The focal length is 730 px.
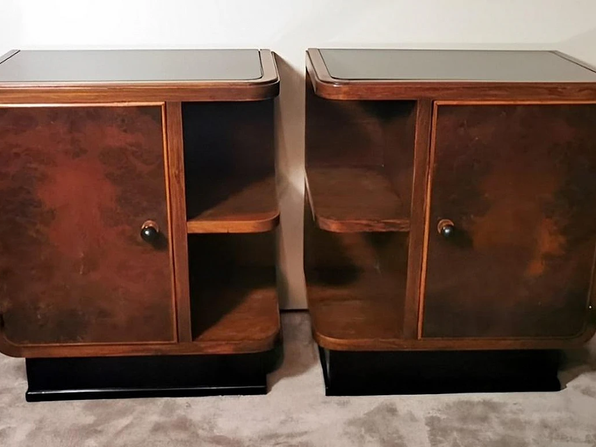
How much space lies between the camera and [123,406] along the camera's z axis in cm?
147

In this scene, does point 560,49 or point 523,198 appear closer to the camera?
point 523,198

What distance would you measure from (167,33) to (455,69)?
25.7 inches

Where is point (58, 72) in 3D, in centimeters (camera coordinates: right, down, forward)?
(-45, -29, 137)

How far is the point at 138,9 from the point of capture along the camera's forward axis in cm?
161

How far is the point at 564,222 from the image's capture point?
1.41 meters

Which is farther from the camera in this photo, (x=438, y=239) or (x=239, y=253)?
(x=239, y=253)

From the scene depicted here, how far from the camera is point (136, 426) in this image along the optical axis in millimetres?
1411

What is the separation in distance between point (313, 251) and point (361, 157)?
266 mm

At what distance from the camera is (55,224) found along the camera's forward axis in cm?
135

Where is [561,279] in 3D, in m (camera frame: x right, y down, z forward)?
(0.53, 0.11, 1.45)

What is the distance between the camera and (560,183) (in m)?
1.38

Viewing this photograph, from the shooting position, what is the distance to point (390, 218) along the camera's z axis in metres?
1.41

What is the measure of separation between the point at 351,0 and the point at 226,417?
37.3 inches

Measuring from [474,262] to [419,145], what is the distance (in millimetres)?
266

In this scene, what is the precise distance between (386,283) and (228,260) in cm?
39

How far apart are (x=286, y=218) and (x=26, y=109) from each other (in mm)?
727

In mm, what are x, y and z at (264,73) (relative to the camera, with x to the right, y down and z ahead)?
(-63, -288, 1389)

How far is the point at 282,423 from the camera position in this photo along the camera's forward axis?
4.68 ft

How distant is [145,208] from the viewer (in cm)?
136

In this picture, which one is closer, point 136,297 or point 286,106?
point 136,297
